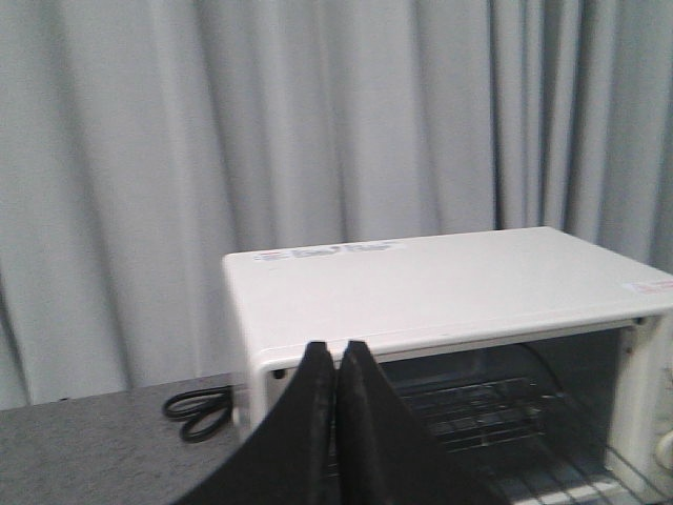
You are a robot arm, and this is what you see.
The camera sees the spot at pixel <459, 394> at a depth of 52.6 cm.
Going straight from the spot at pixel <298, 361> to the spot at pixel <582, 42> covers 63.8 cm.
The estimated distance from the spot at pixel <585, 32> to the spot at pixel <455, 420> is 54.0 cm.
